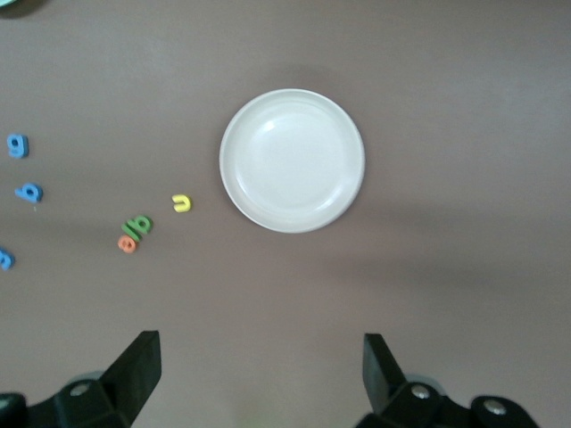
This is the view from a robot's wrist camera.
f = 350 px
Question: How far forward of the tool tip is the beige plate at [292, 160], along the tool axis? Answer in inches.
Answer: About 13.7 in.

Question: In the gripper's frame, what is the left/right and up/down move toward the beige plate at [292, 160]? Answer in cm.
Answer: 2.0 cm right, then 9.9 cm up.

